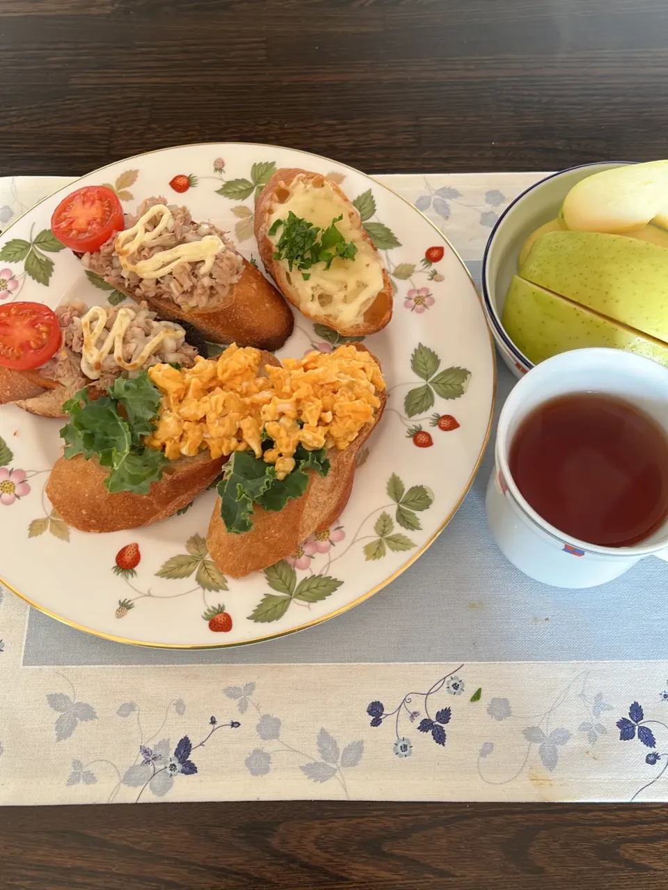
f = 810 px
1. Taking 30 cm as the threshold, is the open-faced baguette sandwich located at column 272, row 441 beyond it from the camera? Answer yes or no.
yes
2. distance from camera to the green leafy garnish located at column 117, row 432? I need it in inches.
around 14.9 in
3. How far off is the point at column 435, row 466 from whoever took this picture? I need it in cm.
around 38.4 cm
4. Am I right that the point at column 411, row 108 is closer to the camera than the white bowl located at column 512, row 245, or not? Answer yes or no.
no
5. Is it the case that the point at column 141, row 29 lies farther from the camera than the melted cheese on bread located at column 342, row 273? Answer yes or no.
yes
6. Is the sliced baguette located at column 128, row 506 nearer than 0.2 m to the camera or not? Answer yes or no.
no
